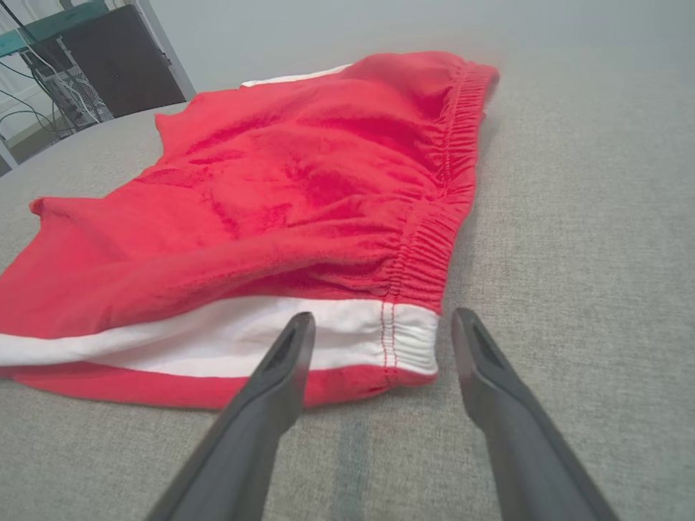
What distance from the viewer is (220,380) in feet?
0.464

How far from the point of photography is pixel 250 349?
140mm

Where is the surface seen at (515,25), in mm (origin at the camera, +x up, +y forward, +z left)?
(380, 576, -270)

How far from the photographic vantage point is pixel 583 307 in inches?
4.82

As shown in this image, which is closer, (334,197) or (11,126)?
(334,197)

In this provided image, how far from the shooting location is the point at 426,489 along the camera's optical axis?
4.14 inches

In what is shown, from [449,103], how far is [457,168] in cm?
4.6

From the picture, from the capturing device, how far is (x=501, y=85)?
0.264m

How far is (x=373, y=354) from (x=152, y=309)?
88mm

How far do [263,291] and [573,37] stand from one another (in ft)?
2.237

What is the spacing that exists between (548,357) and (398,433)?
0.058 m

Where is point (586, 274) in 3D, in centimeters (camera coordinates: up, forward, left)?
(-0.5, 13.1, -9.3)

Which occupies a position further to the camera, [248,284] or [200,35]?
[200,35]

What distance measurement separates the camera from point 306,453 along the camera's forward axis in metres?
0.125

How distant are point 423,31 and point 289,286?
65.5 centimetres

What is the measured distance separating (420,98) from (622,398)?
18.5 cm

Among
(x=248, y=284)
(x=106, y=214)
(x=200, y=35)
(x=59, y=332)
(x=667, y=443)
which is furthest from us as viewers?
(x=200, y=35)

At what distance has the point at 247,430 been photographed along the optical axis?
0.068m

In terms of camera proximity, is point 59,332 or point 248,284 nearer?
point 248,284

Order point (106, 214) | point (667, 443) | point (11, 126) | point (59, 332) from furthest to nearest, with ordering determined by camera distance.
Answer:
point (11, 126)
point (106, 214)
point (59, 332)
point (667, 443)

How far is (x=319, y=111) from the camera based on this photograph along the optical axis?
0.249 metres

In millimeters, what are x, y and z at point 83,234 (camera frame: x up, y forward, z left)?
(16, 242, 169)

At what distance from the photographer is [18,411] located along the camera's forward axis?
190 millimetres
